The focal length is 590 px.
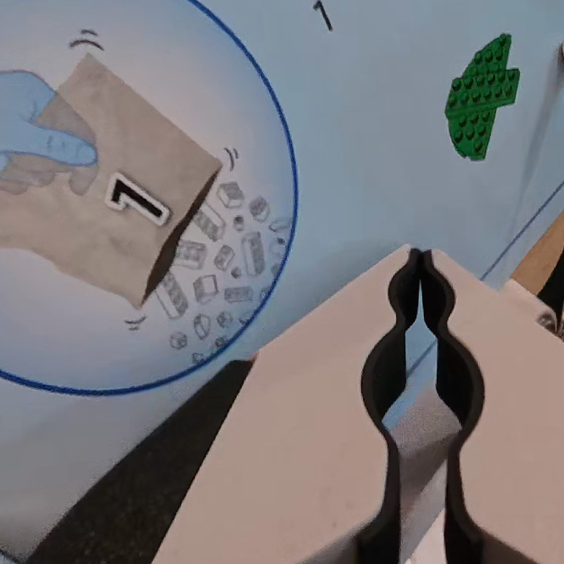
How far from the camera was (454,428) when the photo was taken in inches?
5.93

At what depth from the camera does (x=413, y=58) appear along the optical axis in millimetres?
140

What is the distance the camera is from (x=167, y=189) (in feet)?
0.36

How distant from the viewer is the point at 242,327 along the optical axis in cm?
12.3

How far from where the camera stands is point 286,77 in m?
0.12

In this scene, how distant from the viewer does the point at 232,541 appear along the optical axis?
0.07 meters

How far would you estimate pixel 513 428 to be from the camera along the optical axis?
3.04 inches
